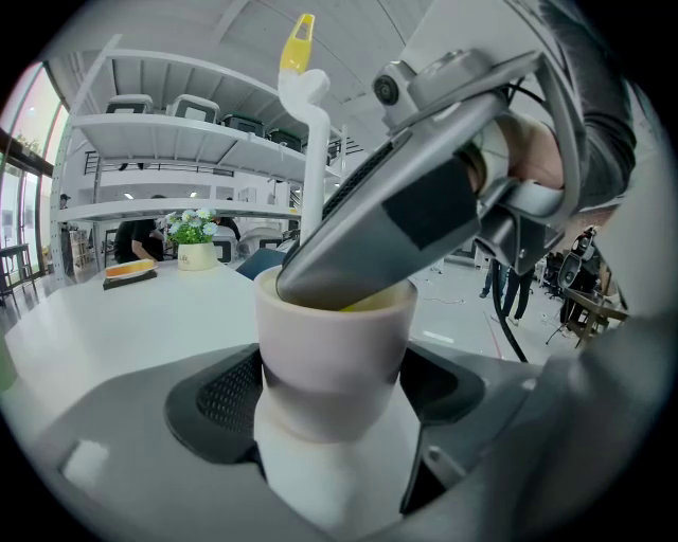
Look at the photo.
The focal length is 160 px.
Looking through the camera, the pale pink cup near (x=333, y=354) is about 5 cm away.
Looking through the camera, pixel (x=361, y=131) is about 232 cm away.
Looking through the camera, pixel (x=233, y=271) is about 40 cm away.
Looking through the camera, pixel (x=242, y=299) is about 25 cm away.
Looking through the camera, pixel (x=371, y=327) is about 5 cm away.
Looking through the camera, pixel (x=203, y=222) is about 36 cm away.
